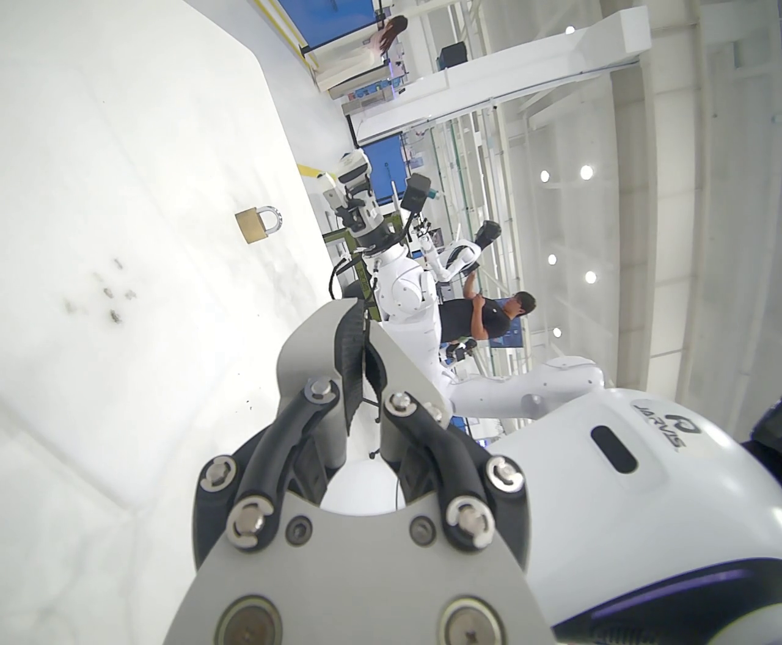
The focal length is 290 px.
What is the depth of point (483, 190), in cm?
507.9
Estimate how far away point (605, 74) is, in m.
3.09
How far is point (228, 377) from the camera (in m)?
0.33
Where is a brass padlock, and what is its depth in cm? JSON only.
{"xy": [253, 229], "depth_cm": 41.9}
